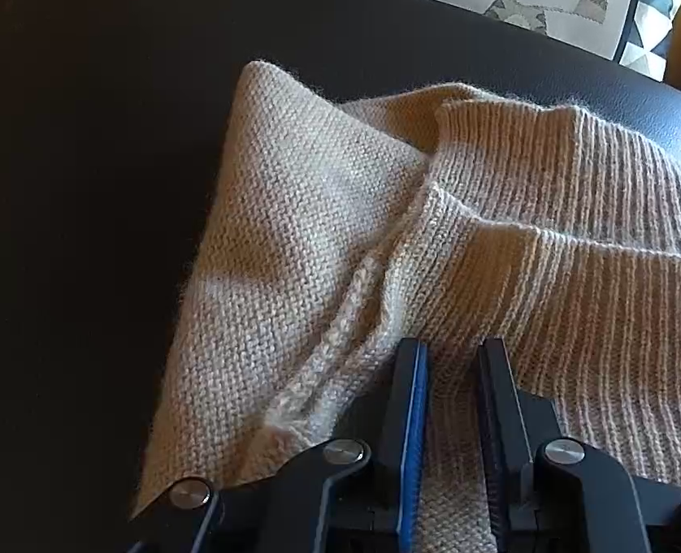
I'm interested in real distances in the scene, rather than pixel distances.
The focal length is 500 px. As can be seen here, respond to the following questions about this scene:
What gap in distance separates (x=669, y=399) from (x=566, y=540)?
0.07 meters

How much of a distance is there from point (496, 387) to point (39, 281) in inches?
5.12

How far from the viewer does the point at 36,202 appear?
14.8 centimetres

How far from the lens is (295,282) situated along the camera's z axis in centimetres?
11.4

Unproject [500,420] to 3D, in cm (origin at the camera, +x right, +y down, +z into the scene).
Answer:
(2.9, 2.7, 8.6)

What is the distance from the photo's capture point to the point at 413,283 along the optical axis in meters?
0.12

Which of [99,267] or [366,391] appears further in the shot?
[99,267]

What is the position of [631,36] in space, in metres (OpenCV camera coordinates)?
(0.404, -0.342, 0.562)

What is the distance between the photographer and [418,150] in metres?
0.16

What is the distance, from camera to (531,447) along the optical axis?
80 millimetres

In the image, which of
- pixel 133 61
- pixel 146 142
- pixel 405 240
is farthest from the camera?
pixel 133 61

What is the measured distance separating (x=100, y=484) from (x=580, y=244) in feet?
0.46

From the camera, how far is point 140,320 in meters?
0.13

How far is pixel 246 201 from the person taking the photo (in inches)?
4.82

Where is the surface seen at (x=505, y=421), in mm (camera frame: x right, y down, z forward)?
(29, 27, 86)

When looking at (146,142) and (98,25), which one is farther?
(98,25)

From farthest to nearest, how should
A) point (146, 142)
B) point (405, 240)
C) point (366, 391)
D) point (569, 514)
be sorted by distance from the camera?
point (146, 142) > point (405, 240) > point (366, 391) > point (569, 514)

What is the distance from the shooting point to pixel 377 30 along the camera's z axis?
0.25 metres

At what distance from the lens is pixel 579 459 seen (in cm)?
7.1

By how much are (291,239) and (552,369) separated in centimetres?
7.2

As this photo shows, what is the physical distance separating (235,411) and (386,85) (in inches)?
6.69

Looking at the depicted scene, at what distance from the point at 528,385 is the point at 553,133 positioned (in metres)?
0.09

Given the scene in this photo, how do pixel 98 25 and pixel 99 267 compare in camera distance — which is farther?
pixel 98 25
